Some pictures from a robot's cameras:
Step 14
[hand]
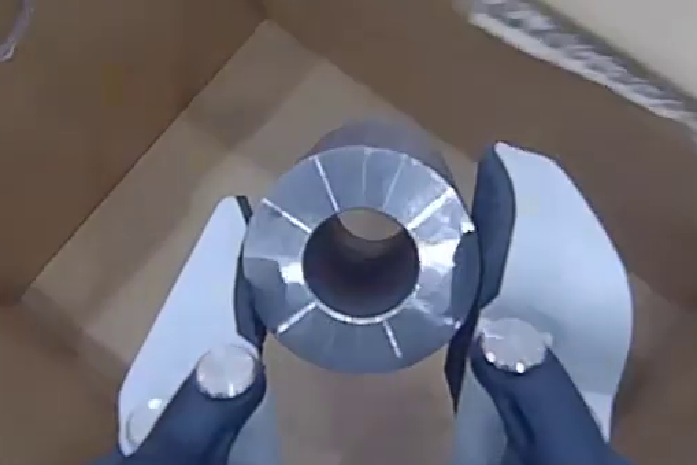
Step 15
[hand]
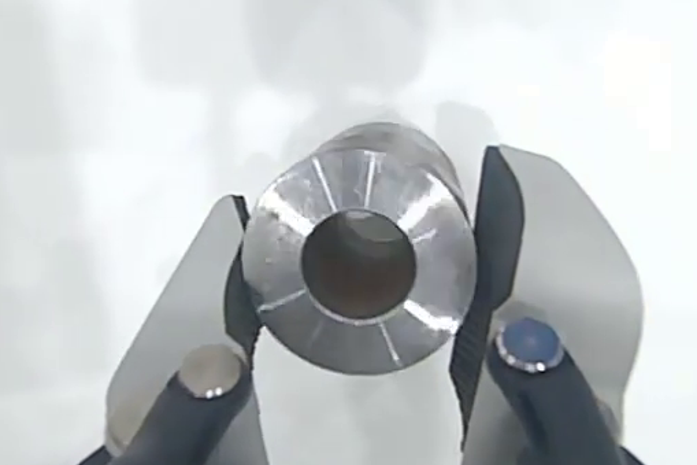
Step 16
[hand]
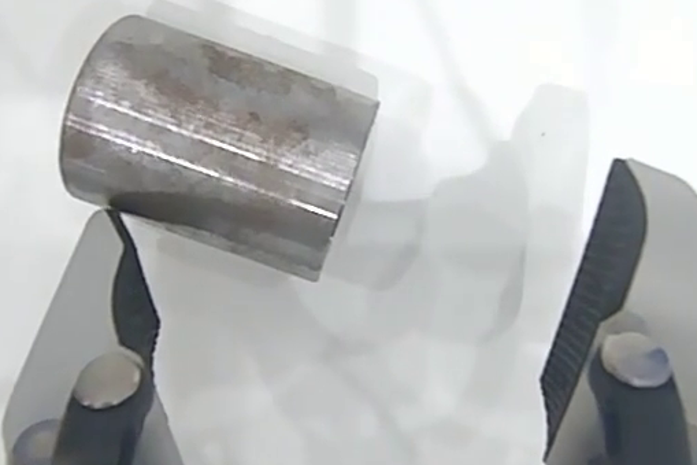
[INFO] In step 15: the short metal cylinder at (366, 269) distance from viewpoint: 103mm
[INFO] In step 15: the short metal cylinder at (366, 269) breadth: 35mm
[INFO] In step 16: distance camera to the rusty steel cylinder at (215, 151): 117mm
